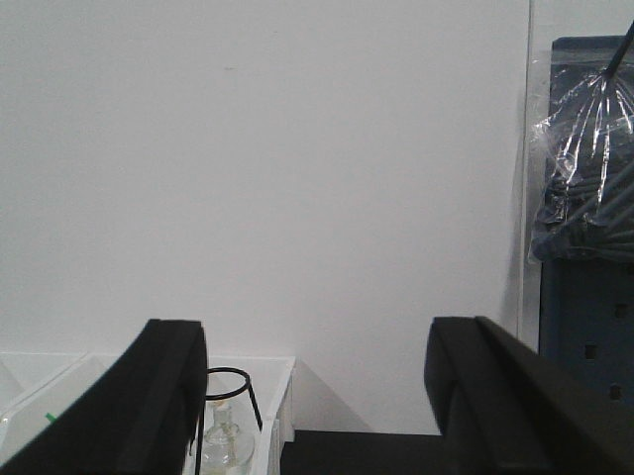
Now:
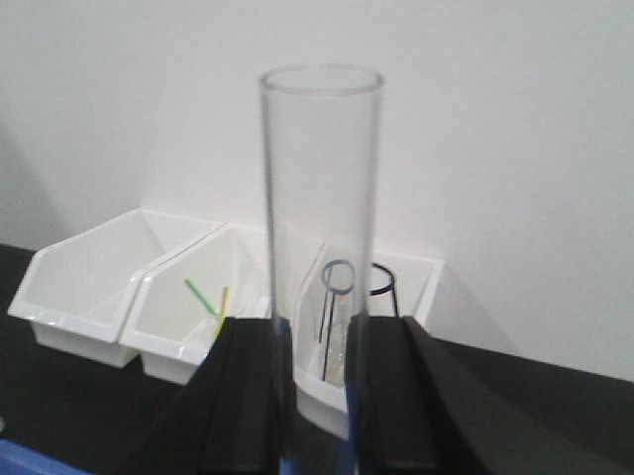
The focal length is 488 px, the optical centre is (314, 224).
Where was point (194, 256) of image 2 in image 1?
[55, 390]
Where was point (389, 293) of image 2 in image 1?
[246, 392]
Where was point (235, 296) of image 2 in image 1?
hidden
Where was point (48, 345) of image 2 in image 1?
out of view
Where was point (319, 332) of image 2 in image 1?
moved
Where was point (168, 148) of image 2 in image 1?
[26, 287]
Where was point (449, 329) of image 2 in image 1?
[307, 418]
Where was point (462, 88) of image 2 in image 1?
[285, 212]
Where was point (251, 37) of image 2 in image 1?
[104, 183]
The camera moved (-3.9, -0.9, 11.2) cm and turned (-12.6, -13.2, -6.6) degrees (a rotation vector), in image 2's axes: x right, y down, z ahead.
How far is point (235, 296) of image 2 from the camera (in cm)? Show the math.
Same point in image 1: hidden, so can't triangulate
Depth ≈ 70.5 cm
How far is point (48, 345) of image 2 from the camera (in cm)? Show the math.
Same point in image 1: out of view, so can't triangulate
Depth ≈ 60.5 cm
